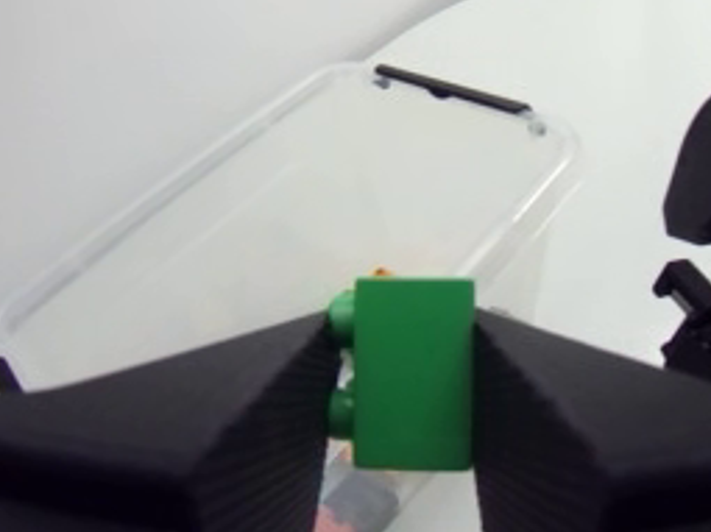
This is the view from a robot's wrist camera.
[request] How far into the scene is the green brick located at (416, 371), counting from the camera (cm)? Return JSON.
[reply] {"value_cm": 9.8}
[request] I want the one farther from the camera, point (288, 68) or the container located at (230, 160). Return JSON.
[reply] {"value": "point (288, 68)"}
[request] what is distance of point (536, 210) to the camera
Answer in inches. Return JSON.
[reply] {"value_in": 10.6}
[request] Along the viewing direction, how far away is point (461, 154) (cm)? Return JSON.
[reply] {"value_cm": 36.3}
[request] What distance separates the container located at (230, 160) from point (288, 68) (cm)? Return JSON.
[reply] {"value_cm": 36.8}
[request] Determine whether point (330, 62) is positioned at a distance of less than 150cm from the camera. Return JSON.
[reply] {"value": true}
